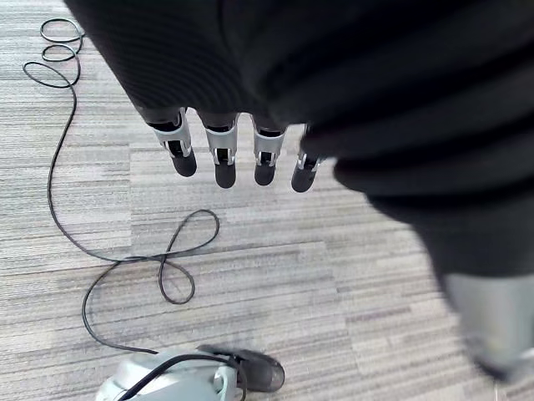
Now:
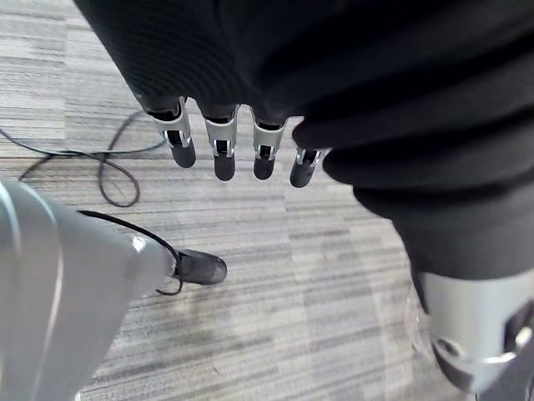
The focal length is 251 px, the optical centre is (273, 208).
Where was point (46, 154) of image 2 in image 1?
[114, 262]
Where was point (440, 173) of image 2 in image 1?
on the gripper
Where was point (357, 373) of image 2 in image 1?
out of view
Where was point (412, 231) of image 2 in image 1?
on the gripper
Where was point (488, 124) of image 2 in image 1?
on the gripper
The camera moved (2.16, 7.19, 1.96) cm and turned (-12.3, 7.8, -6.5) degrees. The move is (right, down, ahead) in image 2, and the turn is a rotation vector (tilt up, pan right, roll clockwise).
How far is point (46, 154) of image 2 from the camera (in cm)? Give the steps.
In image 1: (114, 262)
Lens distortion: small
Without the rotation = (114, 262) rotated by (12.3, -7.8, 6.5) degrees = (62, 188)
Parallax in y = 188 - 154 = 34 px
Pixels from centre = 188 - 208 = -20 px
Depth = (focal length · move down - pixels from centre · move ahead) / parallax = (251 · 7.19 - (-20) · 1.96) / 34 = (1804.69 - (-39.2)) / 34 = 1843.89 / 34 = 54.2 cm
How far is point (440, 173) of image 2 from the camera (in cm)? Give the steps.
In image 1: it moves with the camera, so can't triangulate
Depth by eye ≈ 6.4 cm
